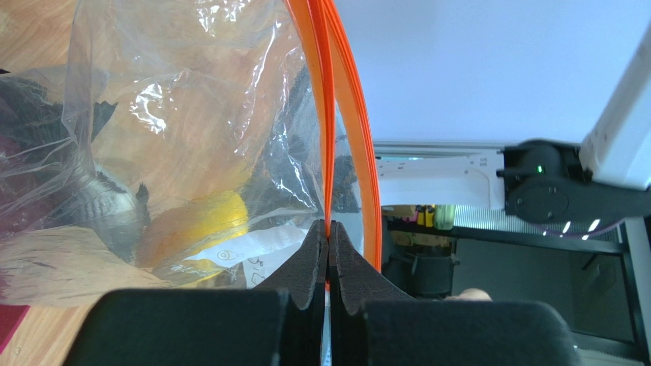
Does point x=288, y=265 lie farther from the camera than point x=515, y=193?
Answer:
No.
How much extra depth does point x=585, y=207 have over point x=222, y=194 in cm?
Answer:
I'd say 16.9 centimetres.
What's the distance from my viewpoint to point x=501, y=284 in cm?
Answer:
Point x=501, y=284 sits about 377.3 centimetres away.
